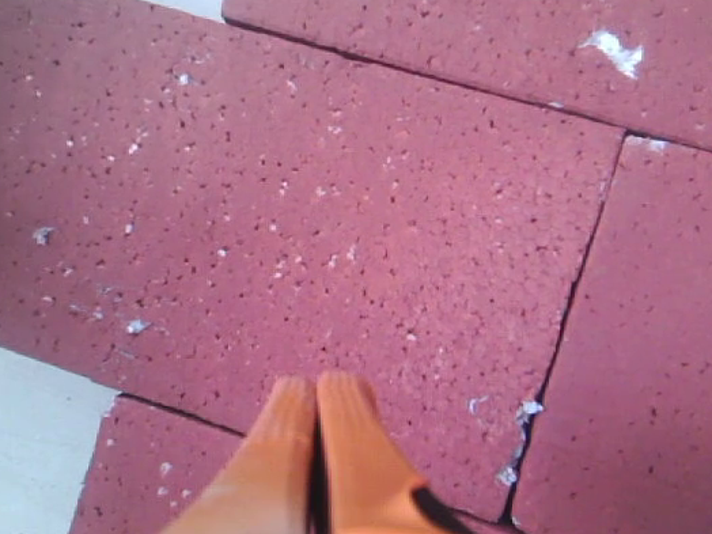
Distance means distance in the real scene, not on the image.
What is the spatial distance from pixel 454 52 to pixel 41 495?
0.201m

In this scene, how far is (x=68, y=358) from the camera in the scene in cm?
21.0

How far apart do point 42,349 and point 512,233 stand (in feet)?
0.494

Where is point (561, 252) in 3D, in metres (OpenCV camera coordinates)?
(0.059, -0.004, 0.197)

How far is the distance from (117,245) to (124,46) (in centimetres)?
6.3

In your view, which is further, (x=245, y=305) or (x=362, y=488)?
(x=245, y=305)

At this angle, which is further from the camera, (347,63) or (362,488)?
(347,63)

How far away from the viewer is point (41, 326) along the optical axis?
0.691ft

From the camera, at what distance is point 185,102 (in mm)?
207

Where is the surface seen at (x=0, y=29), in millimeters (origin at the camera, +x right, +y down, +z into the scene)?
(-115, -77, 211)

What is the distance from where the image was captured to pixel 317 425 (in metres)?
0.097

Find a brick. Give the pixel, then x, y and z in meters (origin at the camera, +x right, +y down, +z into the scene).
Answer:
(296, 208), at (-0.018, -0.018, 0.204)

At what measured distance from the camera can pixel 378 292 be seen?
0.202 metres

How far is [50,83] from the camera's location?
0.210m

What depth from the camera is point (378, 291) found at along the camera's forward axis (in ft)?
0.663

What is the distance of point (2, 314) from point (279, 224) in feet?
0.310

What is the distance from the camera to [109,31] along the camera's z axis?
20.9cm
